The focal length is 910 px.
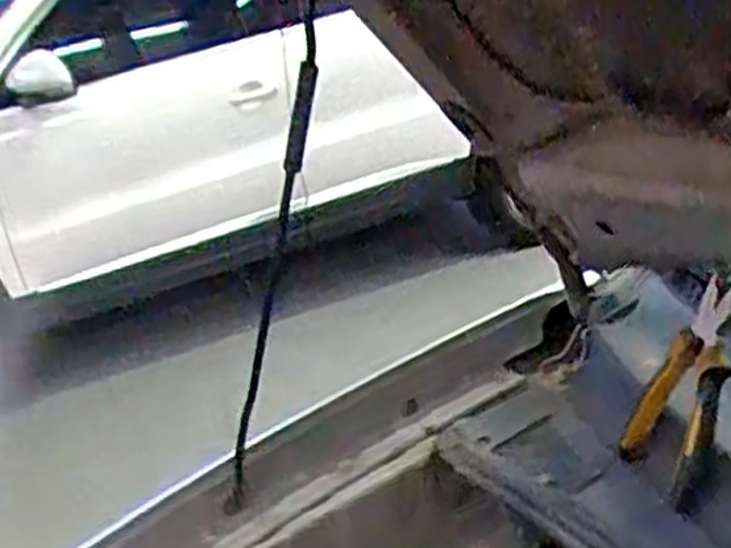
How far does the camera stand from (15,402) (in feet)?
8.986

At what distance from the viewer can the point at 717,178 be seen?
0.613 m

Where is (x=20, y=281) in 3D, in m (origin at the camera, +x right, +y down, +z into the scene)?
(-0.966, 0.020, 2.567)

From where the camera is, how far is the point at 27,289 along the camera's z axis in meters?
2.609

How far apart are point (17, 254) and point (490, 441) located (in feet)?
6.093

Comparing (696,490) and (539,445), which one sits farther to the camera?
(539,445)

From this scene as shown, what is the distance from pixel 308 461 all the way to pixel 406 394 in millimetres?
115

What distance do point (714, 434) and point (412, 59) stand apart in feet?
1.212

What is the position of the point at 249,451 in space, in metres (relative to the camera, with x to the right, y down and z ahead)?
(-0.103, 0.158, 0.814)

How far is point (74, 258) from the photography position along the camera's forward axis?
2443mm

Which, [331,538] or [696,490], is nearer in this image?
[696,490]

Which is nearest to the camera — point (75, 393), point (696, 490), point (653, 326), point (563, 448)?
point (696, 490)

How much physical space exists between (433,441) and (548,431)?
0.363ft

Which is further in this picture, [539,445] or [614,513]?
[539,445]

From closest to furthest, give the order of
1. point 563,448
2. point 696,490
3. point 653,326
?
1. point 696,490
2. point 563,448
3. point 653,326

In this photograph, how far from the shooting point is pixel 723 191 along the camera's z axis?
24.37 inches

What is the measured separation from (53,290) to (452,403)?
6.608ft

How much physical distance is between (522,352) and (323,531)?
0.992 feet

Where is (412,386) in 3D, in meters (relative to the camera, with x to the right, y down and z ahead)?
(0.047, 0.111, 0.897)

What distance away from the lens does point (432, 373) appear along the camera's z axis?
3.001 ft

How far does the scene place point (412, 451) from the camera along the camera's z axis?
2.842 feet

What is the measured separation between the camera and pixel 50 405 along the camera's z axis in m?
2.720

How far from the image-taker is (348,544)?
2.725 ft
